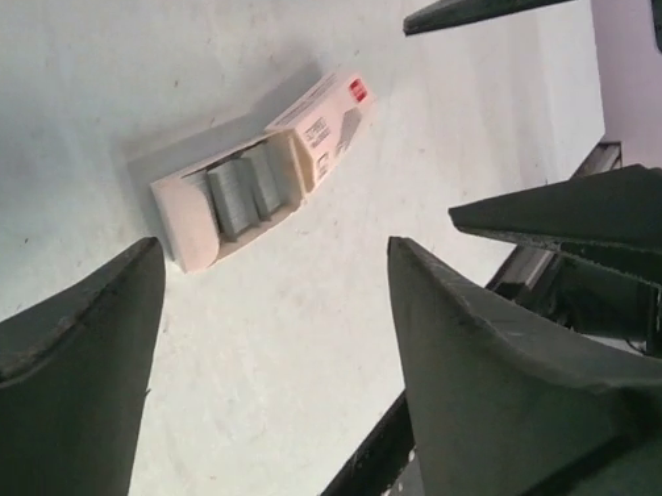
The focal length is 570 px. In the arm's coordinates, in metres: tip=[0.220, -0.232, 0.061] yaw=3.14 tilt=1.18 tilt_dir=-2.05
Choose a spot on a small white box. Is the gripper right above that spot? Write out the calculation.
Small white box: at (307, 137)
Spot straight below the gripper: (185, 247)
Offset right in the picture ≈ 0.052 m
Offset up in the picture ≈ 0.040 m
Picture right, in the arm's axes = (cos(yaw), sin(yaw)) = (cos(3.14), sin(3.14)) = (-1.000, 0.002)
Picture up, in the arm's axes = (-sin(yaw), cos(yaw)) = (-0.002, -1.000)
Move = offset right × picture right + offset up × picture up = 0.052 × (-1.000, 0.002) + 0.040 × (-0.002, -1.000) = (-0.052, -0.040) m
New position = tip + move = (0.220, -0.232) + (-0.052, -0.040) = (0.168, -0.272) m
Length of the move = √((-0.052)² + (-0.040)²) = 0.066 m
Lined up (within 0.02 m)? 0.066 ≥ 0.02, so no
